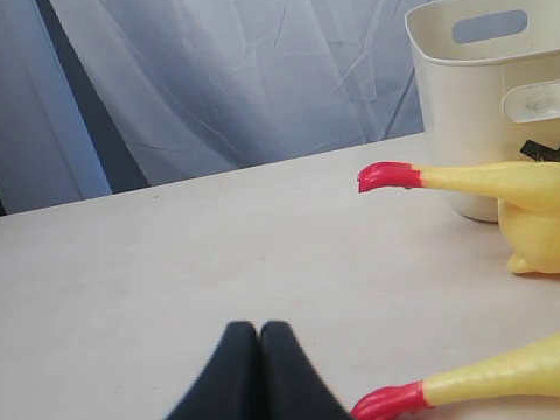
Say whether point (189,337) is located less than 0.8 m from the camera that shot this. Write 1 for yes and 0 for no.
1
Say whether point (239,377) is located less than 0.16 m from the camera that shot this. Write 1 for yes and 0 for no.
1
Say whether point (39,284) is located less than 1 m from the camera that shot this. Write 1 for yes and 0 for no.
1
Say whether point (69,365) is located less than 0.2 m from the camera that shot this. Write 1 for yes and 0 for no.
0
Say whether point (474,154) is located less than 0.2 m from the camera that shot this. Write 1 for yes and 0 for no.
0
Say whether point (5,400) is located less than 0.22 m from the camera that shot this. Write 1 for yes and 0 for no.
0
